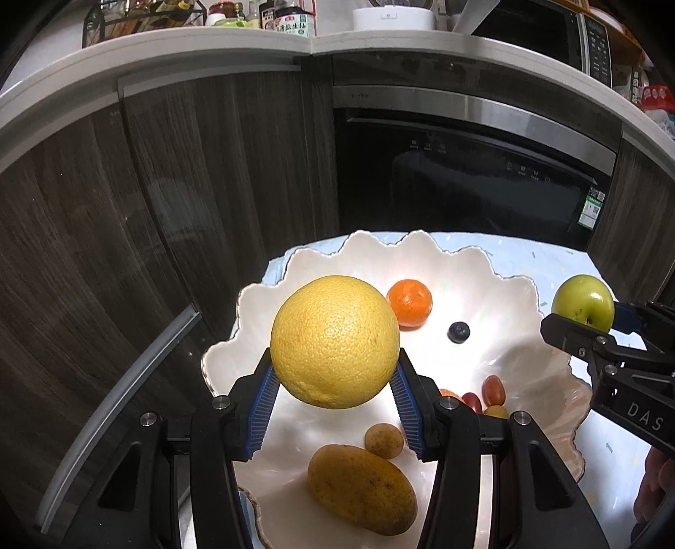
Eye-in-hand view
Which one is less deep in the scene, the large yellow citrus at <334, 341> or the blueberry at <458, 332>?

the large yellow citrus

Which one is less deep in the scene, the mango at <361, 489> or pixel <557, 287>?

the mango at <361, 489>

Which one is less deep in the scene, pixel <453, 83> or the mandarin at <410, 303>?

the mandarin at <410, 303>

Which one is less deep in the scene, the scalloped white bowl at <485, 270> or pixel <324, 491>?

pixel <324, 491>

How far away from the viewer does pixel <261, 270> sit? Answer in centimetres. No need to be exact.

around 49 cm

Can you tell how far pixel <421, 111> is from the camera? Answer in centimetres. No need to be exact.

around 37 cm

